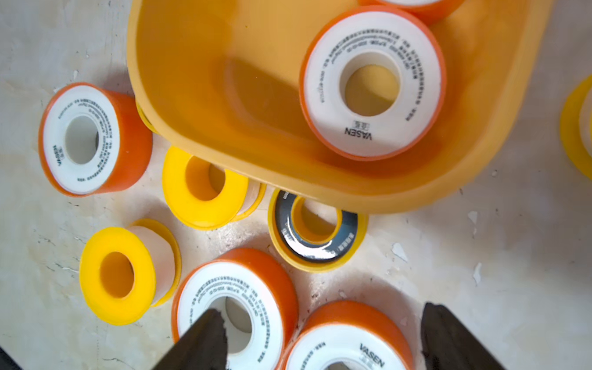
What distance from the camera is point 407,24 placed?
0.450 ft

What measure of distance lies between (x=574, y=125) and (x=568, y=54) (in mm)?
35

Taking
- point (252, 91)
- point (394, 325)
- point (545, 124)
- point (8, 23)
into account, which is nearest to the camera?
point (545, 124)

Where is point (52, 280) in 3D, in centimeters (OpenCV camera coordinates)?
(-19.2, 6.9, 26.3)

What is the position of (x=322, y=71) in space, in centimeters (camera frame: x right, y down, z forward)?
(1.5, -5.6, 15.2)

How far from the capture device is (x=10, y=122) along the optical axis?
27.2cm

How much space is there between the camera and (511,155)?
144mm

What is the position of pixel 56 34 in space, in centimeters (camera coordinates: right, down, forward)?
(-19.2, -11.4, 24.9)

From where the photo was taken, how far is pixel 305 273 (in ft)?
0.617

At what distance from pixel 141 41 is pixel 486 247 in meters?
0.198

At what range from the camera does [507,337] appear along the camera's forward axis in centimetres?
15.2

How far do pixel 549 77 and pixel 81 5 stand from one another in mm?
326

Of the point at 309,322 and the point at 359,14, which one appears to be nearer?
the point at 359,14

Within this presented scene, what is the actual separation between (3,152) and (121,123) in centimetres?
15.6

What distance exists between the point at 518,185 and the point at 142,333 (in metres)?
0.262

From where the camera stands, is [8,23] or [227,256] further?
[8,23]

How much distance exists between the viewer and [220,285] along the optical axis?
181mm

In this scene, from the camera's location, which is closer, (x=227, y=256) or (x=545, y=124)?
(x=545, y=124)

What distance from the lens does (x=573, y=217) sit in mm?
137

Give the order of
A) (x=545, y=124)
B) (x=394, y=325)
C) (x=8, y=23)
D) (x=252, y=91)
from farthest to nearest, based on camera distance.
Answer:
(x=8, y=23)
(x=252, y=91)
(x=394, y=325)
(x=545, y=124)

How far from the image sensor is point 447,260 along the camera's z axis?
159 mm

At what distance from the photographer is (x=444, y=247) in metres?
0.159

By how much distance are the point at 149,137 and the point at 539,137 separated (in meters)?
0.243
